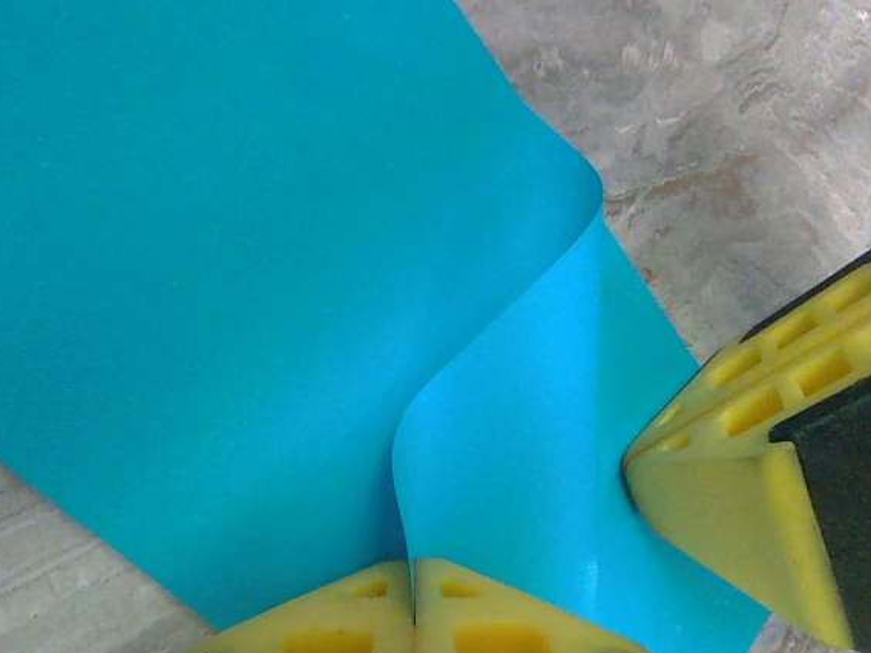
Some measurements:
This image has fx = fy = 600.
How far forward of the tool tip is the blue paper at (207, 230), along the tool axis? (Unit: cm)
1.6
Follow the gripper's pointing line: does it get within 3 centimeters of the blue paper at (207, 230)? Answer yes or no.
No
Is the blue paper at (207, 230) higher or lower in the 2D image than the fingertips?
Higher
